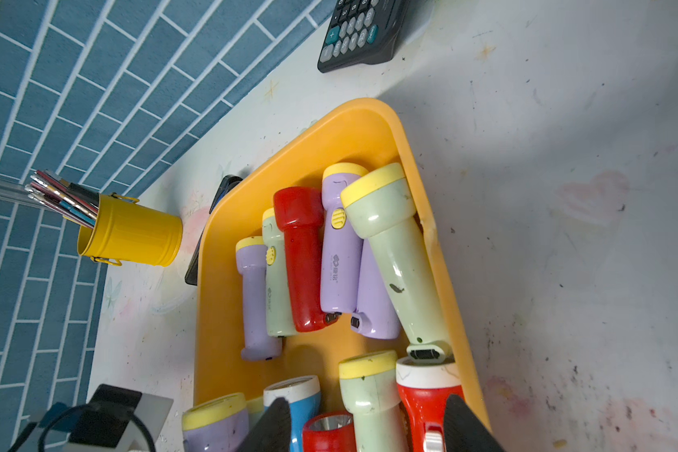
The remaining forward travel before the fingers are even with the long pale green flashlight located at (400, 259) is 3.7 inches.
The lateral offset of the long pale green flashlight located at (400, 259) from the gripper fingertips is 1.0 inches right.
